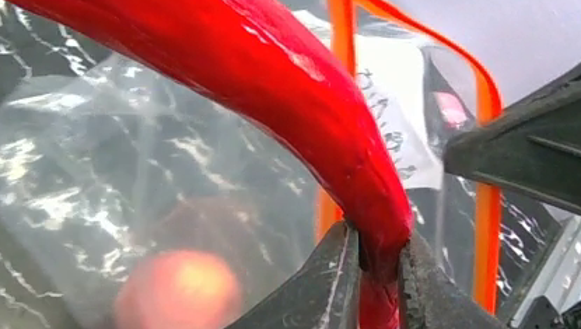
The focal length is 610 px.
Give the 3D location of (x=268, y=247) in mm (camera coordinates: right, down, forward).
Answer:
(-17, 69, 518)

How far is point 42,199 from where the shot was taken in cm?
44.2

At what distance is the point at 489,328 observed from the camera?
8.2 centimetres

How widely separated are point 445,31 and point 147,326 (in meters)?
0.572

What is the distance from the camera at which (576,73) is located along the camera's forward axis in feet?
0.793

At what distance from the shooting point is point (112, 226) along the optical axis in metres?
0.458

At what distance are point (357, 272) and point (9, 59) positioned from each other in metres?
0.432

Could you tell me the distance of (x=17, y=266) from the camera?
41.3cm

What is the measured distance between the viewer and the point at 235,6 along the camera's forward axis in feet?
0.321

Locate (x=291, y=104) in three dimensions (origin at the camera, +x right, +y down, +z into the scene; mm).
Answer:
(1, -10, 106)

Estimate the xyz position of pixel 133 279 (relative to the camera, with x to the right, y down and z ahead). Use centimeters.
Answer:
(-10.8, 8.1, 44.7)

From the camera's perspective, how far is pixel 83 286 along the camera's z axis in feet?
1.402

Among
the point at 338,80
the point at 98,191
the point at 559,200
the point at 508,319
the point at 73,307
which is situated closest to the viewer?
the point at 338,80

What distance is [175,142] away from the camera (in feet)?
1.712

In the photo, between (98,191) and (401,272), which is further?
(98,191)

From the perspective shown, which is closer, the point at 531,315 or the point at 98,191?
the point at 98,191

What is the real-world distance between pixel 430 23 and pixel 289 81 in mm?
768

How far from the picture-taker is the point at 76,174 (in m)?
0.463

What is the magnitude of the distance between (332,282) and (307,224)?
0.447 m

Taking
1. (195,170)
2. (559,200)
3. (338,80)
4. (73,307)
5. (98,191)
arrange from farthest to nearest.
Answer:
(195,170) > (98,191) > (73,307) > (559,200) > (338,80)

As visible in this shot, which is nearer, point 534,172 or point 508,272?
point 534,172

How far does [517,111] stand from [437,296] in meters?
0.160

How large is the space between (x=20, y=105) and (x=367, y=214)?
40.4cm
